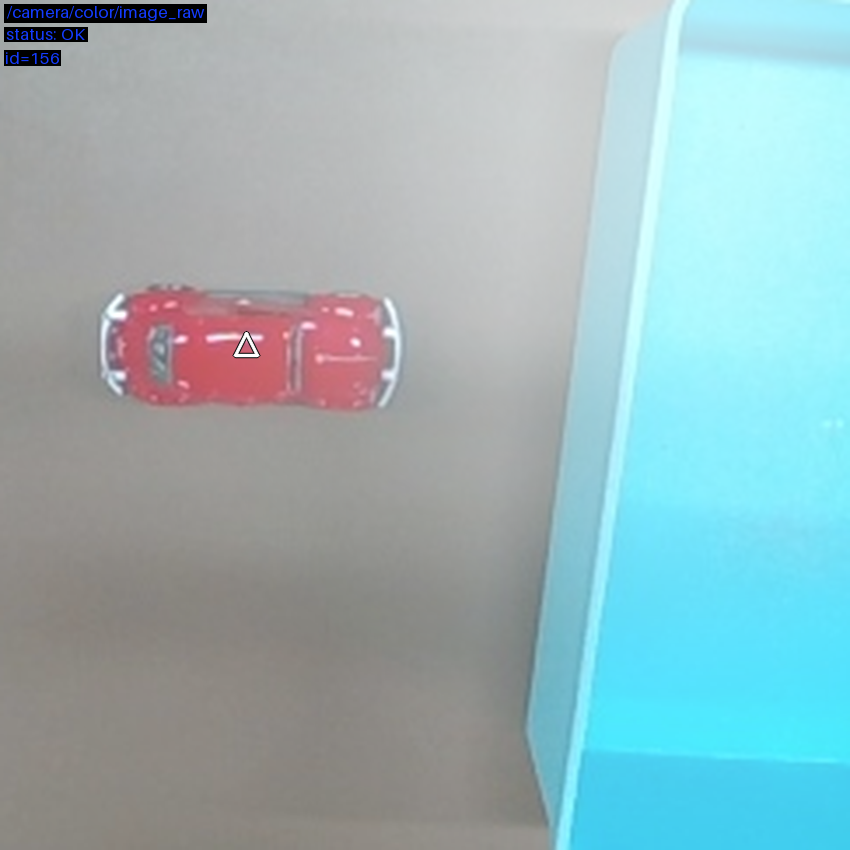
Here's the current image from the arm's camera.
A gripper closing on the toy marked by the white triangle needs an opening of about 42 millimetres.
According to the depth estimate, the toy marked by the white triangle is 494 millimetres from the camera.
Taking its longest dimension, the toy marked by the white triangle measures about 113 millimetres.
